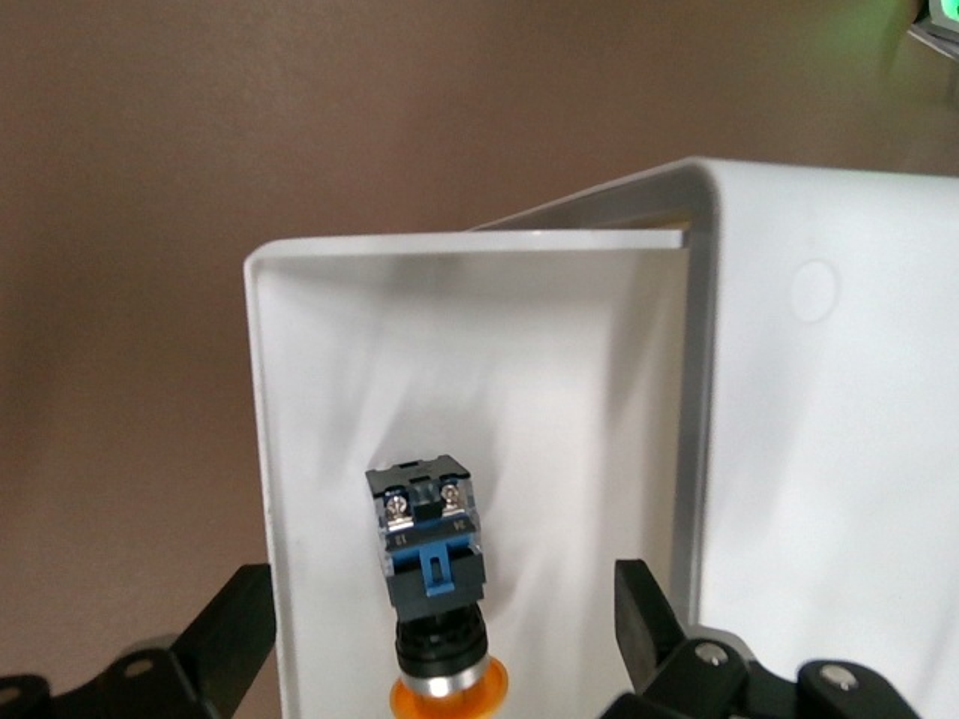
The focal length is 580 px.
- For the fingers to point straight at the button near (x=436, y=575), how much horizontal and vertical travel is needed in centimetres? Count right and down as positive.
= [-0.3, 0.4]
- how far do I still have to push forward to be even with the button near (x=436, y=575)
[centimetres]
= 0.6
